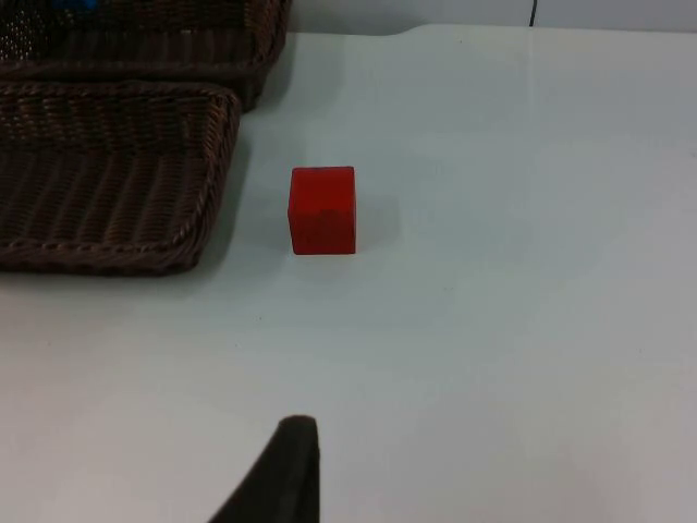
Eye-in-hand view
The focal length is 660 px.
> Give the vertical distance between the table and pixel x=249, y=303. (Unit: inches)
0.0 inches
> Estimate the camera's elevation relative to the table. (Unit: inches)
15.2 inches
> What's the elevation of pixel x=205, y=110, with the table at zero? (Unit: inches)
2.1 inches
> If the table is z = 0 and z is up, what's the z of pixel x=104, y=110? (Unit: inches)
1.9 inches
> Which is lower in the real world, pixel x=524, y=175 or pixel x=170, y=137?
Pixel x=524, y=175
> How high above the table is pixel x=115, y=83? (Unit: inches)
2.6 inches
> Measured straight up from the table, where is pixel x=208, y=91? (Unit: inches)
2.7 inches
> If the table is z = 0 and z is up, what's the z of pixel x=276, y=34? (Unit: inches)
2.7 inches
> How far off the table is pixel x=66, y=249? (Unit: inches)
2.4 inches
